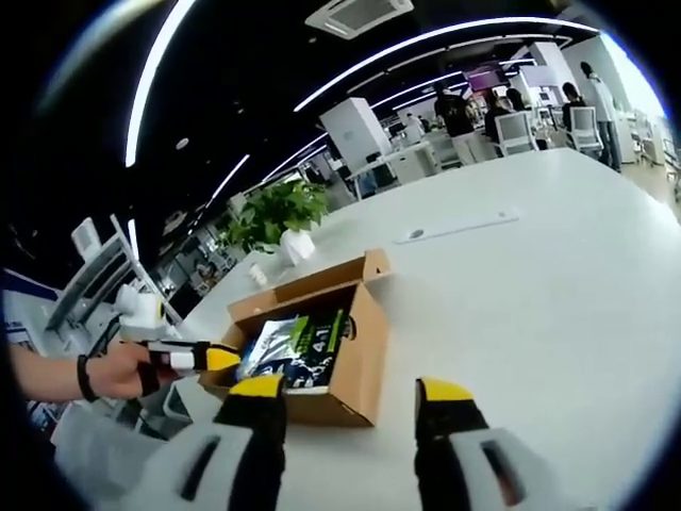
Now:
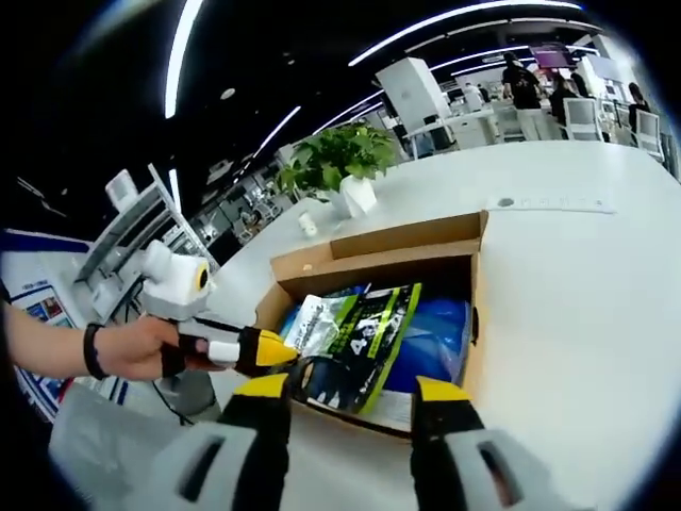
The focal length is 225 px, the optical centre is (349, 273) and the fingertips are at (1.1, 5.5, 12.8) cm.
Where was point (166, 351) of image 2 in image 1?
[142, 370]
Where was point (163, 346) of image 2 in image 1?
[139, 365]
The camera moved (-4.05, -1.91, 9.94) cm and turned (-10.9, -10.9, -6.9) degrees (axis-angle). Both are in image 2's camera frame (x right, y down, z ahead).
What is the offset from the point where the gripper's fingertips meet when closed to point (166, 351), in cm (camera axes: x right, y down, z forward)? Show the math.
Same point in image 1: (142, 370)
Lens distortion: too large to triangulate
Estimated depth ≈ 16.7 cm
Right of the camera ≈ -19.4 cm
Down from the camera ≈ 8.3 cm
From the fingertips = (right, down, depth) - fingertips = (-19.4, 8.3, 16.7) - (1.1, 5.5, 12.8) = (-20.5, 2.8, 3.9) cm
Would the fingertips close on that exact spot? no
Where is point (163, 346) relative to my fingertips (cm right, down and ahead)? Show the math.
Same point in image 1: (139, 365)
Lens distortion: too large to triangulate
Estimated depth ≈ 16.3 cm
Right of the camera ≈ -19.3 cm
Down from the camera ≈ 7.6 cm
From the fingertips = (right, down, depth) - fingertips = (-19.3, 7.6, 16.3) - (1.1, 5.5, 12.8) = (-20.4, 2.1, 3.5) cm
Would the fingertips close on that exact spot? no
